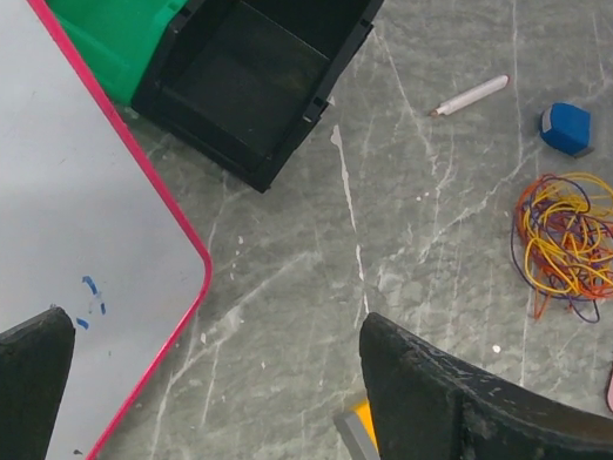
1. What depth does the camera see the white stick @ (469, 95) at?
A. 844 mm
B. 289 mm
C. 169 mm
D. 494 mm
D
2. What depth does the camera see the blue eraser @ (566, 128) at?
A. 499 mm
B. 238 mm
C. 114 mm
A
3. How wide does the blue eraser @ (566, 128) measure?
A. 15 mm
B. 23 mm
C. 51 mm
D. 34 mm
C
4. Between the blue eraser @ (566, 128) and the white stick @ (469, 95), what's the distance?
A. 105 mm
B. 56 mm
A
